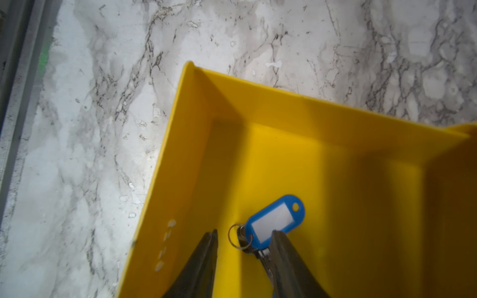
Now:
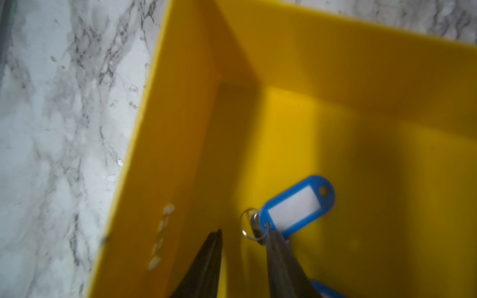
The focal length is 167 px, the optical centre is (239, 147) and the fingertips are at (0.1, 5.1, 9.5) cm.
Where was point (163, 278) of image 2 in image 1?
[164, 278]
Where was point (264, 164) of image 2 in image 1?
[249, 184]
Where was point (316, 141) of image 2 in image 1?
[290, 164]
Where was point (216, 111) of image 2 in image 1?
[209, 141]
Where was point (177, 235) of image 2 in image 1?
[178, 244]
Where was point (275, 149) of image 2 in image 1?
[257, 171]
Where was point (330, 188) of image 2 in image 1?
[301, 205]
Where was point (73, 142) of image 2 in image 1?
[92, 169]
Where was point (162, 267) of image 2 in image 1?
[164, 270]
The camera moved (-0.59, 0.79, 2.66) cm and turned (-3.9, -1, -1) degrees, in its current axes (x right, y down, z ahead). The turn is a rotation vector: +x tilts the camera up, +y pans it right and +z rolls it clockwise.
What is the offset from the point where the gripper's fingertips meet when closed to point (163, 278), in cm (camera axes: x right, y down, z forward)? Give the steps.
In image 1: (164, 278)
Lens distortion: small, but non-square pixels can throw off triangulation
Depth by eye: about 9.5 cm
Right of the camera: about -4.3 cm
Down from the camera: about 7.0 cm
From the fingertips = (right, down, depth) - fingertips = (-4.3, 7.0, 9.5) - (0.1, 5.1, 9.5) = (-4.4, 1.9, 0.0) cm
Would the fingertips close on that exact spot? maybe
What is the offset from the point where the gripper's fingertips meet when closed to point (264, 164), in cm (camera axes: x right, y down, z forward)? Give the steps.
In image 1: (249, 184)
Lens distortion: small, but non-square pixels can throw off triangulation
Depth by eye: about 10.9 cm
Right of the camera = (x - centre x) * depth / focal length = (264 - 239) * 10.9 / 167 = 1.6 cm
Down from the camera = (y - centre y) * depth / focal length = (164 - 147) * 10.9 / 167 = 1.1 cm
From the fingertips = (right, down, depth) - fingertips = (1.6, 1.1, 10.9) - (0.1, 5.1, 9.5) = (1.5, -4.0, 1.4) cm
Would the fingertips close on that exact spot? no
